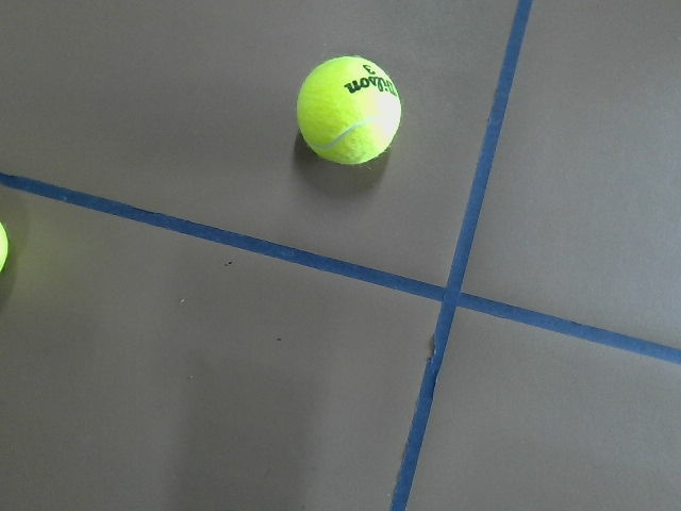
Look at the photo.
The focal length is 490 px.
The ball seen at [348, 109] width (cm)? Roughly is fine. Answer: Looks like 7 centimetres.
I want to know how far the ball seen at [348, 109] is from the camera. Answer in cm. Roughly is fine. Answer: Roughly 30 centimetres from the viewpoint.
